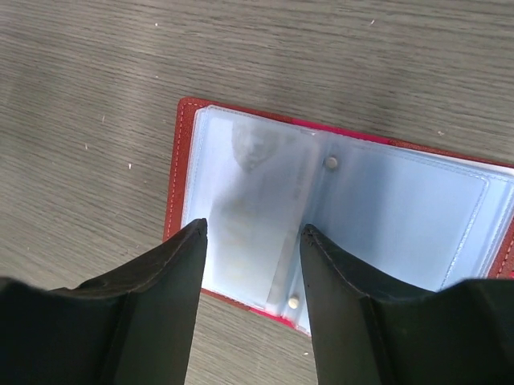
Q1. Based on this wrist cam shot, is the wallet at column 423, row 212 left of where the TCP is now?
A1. no

